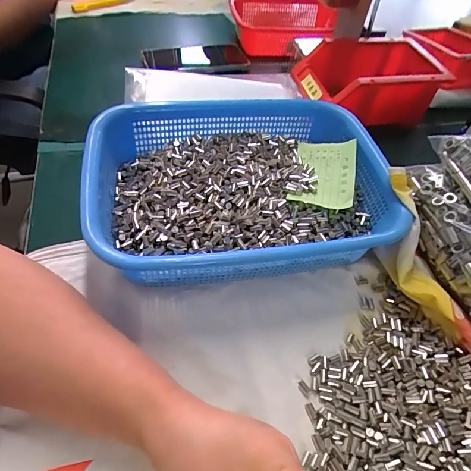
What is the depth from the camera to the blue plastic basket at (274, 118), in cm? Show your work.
Edge pixels: (80, 228), (410, 213)
True span across the view ≈ 33.6 cm
Span in the image = √((410 - 80)² + (228 - 213)²) = 330 px
Focal length ≈ 350 px
Depth = focal length × true span / span in the image = 350 × 33.6 / 330 = 35.6 cm
